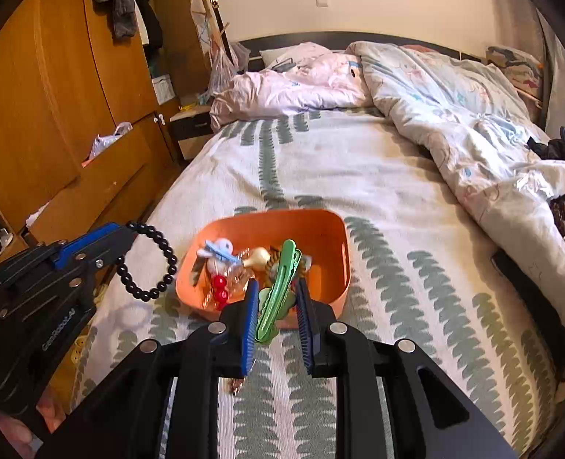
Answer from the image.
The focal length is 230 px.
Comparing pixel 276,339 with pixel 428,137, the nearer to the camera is pixel 276,339.
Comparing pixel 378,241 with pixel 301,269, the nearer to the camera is pixel 301,269.
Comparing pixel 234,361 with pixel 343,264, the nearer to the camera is pixel 234,361.
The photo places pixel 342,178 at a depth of 458 mm.
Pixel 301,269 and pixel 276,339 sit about 90 mm from each other.
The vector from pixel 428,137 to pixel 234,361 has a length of 590 mm.
